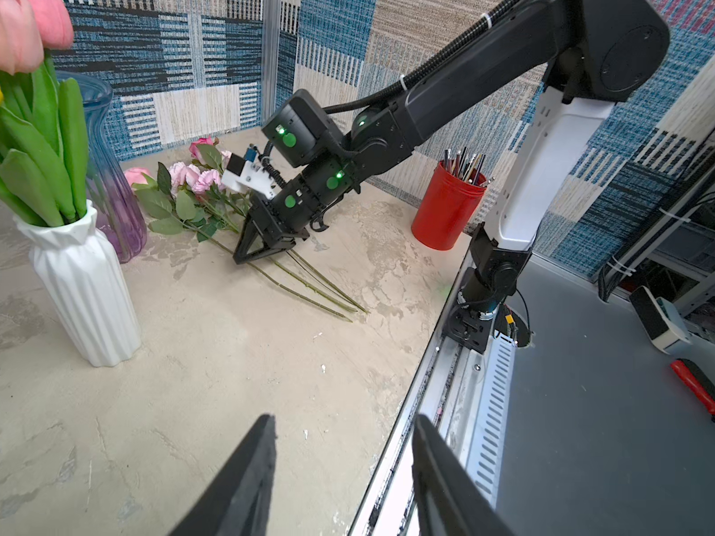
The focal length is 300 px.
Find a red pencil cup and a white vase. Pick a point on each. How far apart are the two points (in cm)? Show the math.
Red pencil cup: pixel (451, 199), depth ≈ 60.1 cm
White vase: pixel (72, 253), depth ≈ 25.3 cm
Gap across the image ≈ 45.3 cm
Depth gap = 60.1 − 25.3 = 34.8 cm
Total distance = √(gap across the image² + depth gap²) = √(45.3² + 34.8²) = 57.1 cm
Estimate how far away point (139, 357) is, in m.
0.361
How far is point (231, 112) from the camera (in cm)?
88.1
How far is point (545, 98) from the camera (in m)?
0.355
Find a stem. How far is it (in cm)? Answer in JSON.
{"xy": [191, 228], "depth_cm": 53.9}
